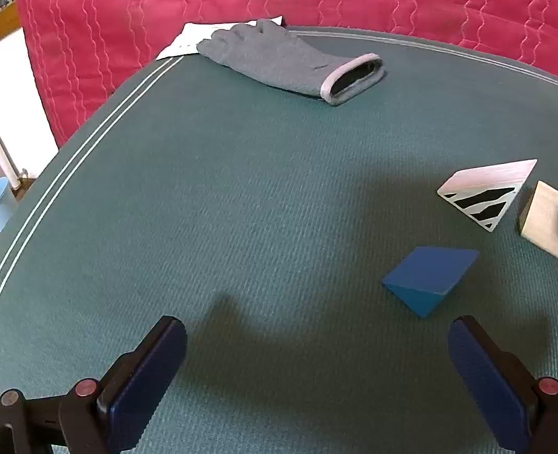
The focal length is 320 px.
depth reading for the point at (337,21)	14 in
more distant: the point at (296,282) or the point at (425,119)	the point at (425,119)
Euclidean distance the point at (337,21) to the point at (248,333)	16 in
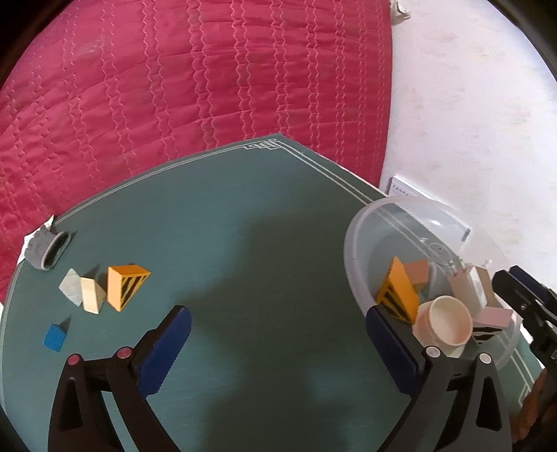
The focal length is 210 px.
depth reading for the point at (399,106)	24 in
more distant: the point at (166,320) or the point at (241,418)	the point at (241,418)
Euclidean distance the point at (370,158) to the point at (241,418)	34 in
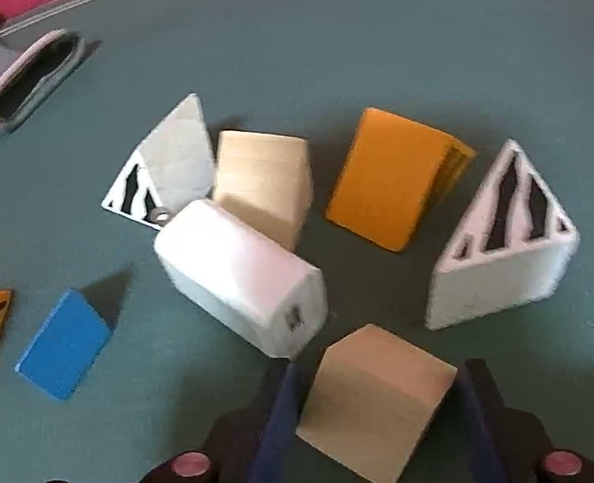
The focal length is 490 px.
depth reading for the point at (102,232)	7 in
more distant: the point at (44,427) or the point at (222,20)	the point at (222,20)
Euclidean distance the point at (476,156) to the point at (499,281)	3 in
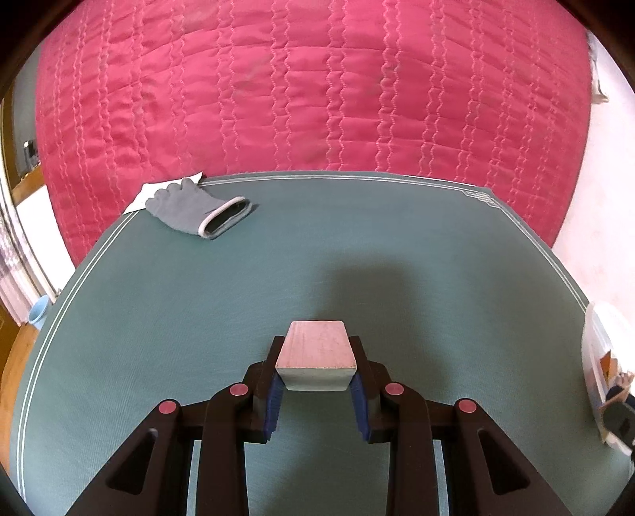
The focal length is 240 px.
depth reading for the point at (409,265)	10 in
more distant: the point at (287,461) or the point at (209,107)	the point at (209,107)
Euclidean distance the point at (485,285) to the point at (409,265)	4 in
